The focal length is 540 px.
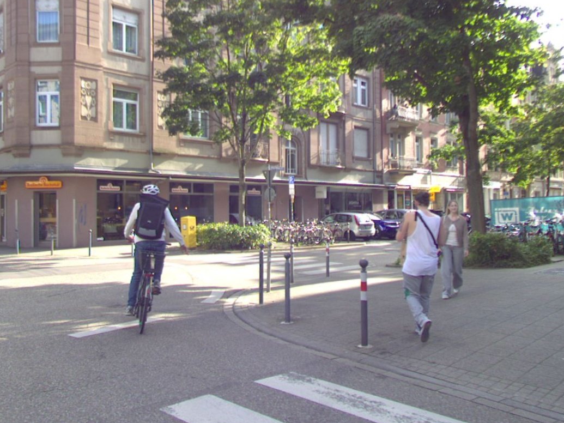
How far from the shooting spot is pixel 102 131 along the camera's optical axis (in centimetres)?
2337

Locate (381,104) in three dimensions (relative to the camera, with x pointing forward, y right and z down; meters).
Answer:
(39.61, 7.08, -7.50)

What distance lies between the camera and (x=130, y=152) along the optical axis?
24495 millimetres

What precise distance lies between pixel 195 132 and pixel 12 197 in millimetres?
8379

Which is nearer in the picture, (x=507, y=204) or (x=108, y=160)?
(x=507, y=204)

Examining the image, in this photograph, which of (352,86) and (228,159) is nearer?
(228,159)

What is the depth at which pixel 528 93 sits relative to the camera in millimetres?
15267

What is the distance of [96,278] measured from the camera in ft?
39.4

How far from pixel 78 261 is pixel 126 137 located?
29.8 feet

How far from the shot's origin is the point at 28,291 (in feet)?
32.4

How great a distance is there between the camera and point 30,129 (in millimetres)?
22478

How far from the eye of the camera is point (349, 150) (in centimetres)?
3661

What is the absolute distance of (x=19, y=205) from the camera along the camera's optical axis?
22303 mm

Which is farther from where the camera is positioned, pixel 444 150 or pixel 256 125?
pixel 444 150

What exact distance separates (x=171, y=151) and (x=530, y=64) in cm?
1634

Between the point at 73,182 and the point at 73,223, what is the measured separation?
5.59 feet

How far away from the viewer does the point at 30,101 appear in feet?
73.8

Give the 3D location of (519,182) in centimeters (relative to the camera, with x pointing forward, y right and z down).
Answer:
(4834, 2035, -250)

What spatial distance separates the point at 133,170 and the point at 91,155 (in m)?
2.18

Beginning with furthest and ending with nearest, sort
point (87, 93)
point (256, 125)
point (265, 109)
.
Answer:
point (256, 125) → point (87, 93) → point (265, 109)

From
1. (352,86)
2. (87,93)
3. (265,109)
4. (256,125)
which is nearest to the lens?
(265,109)

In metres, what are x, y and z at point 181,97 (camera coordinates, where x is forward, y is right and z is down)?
(23.31, -4.38, -4.84)

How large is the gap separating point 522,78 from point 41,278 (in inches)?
521
